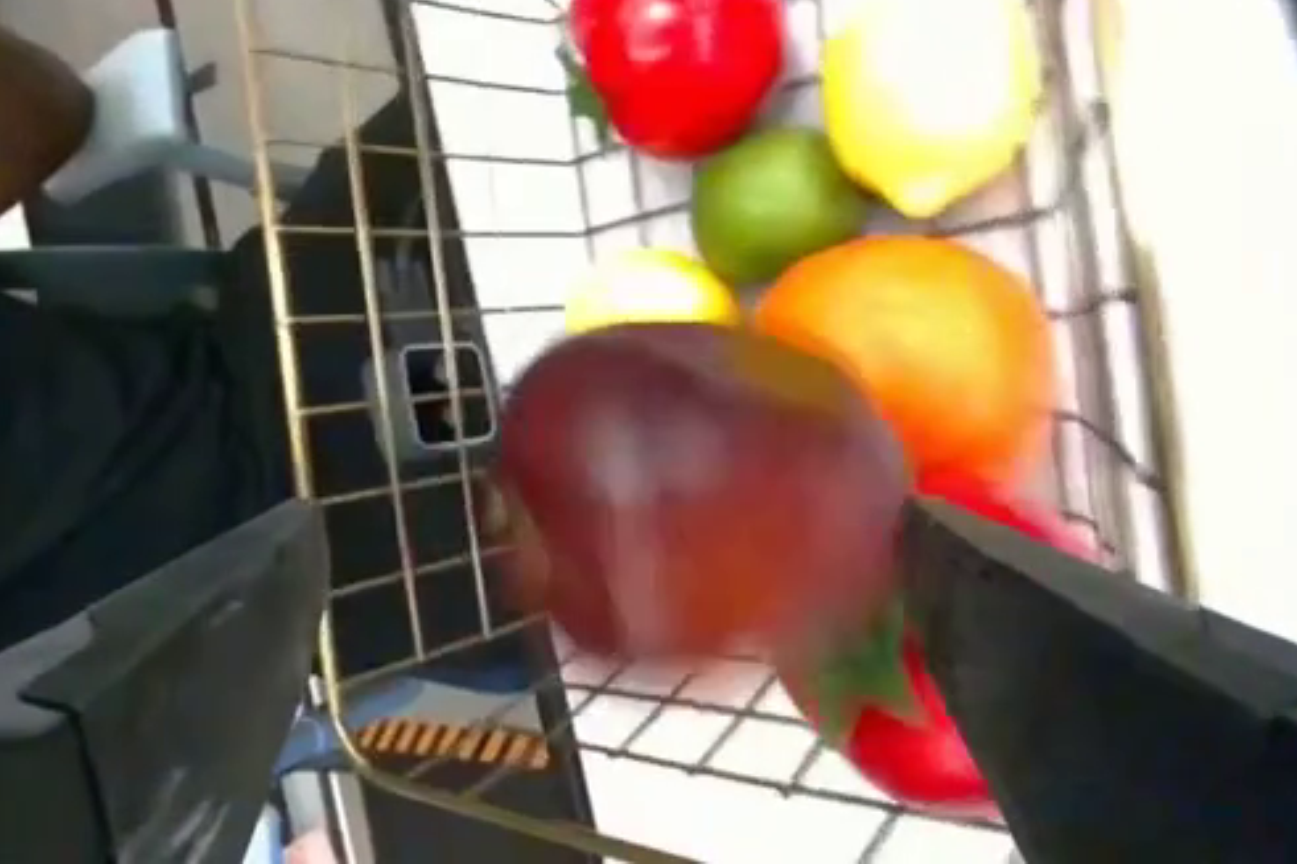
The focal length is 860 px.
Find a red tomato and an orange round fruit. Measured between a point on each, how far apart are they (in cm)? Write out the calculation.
Red tomato: at (677, 35), depth ≈ 24.1 cm
Orange round fruit: at (902, 307), depth ≈ 20.1 cm
Offset in the image plane ≈ 9.3 cm
Depth offset = 24.1 - 20.1 = 4.0 cm
Straight-line distance = sqrt(offset in the image plane^2 + depth offset^2) = sqrt(9.3^2 + 4.0^2) = 10.1 cm
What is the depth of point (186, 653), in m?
0.073
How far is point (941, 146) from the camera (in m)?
0.211
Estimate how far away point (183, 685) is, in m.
0.073
